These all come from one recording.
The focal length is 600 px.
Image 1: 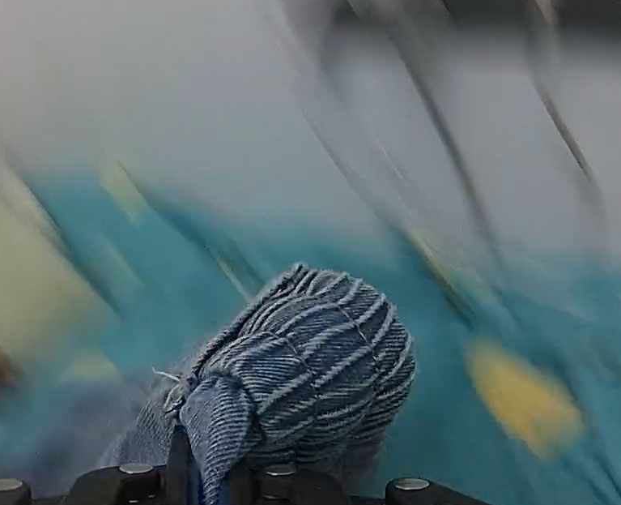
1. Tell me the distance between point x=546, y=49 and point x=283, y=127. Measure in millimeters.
~246 millimeters
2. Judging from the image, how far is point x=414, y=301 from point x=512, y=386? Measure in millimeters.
~96 millimeters
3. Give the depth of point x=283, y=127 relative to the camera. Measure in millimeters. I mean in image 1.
~487 millimeters
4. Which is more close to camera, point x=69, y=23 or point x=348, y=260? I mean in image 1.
point x=348, y=260
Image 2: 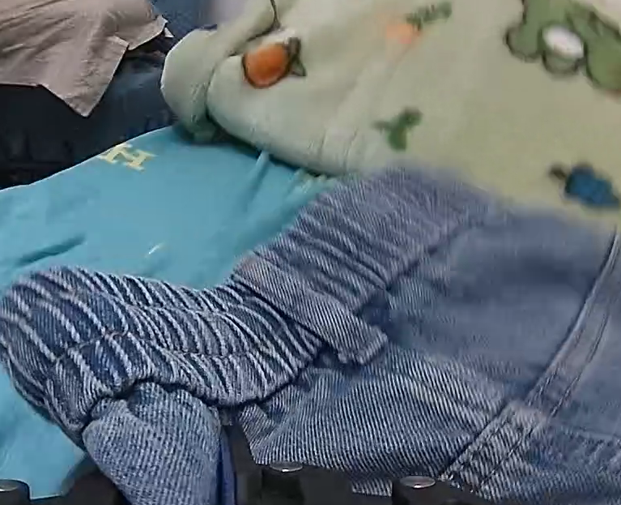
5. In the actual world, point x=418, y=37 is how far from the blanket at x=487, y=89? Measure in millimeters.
~87 millimeters
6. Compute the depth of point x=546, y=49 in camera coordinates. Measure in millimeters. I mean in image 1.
~290 millimeters
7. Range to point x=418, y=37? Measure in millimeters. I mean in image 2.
~524 millimeters
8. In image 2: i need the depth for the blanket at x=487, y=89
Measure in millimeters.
~482 millimeters
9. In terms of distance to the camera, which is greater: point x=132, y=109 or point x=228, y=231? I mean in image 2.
point x=132, y=109
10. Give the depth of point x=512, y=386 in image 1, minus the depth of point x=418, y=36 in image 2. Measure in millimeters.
-192 millimeters
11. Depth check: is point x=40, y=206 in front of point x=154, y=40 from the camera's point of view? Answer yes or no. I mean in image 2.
yes
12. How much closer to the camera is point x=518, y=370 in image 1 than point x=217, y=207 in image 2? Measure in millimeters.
88 millimeters
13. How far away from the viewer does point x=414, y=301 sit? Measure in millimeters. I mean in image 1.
~403 millimeters
